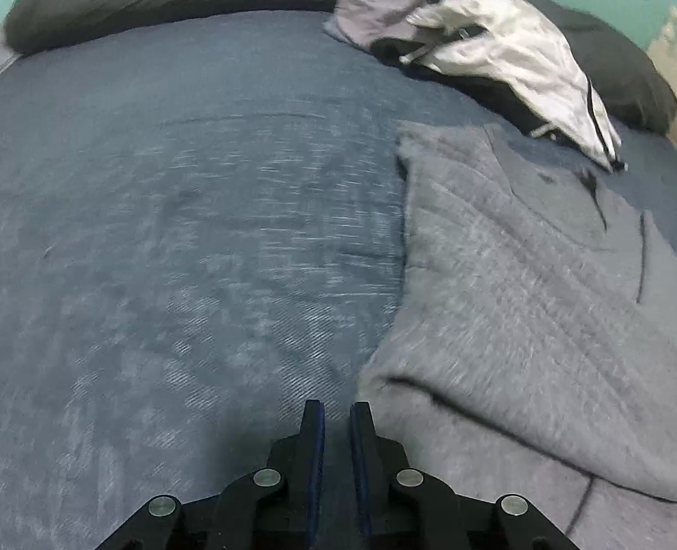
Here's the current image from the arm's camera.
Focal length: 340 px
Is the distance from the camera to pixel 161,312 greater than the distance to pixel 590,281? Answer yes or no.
no

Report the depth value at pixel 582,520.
12.3 cm

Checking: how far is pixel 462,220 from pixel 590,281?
11.7 cm

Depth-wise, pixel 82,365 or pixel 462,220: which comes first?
pixel 82,365

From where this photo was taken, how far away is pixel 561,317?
18.2 cm

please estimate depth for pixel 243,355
15.7 cm

